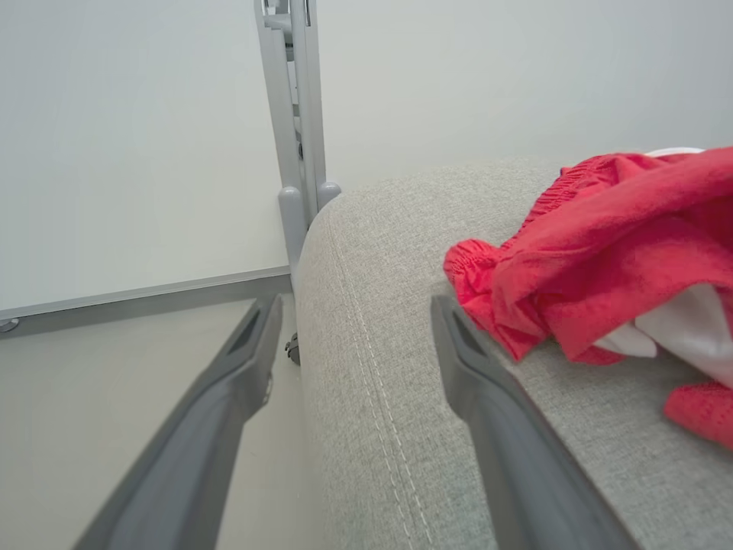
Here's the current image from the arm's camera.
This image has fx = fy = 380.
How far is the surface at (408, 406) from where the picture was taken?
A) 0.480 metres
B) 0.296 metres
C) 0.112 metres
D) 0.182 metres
D)
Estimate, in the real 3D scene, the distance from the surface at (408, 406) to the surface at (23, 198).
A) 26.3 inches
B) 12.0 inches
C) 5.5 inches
A)
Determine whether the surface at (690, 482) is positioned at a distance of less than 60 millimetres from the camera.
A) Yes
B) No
B)
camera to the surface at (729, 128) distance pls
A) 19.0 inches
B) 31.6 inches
B)
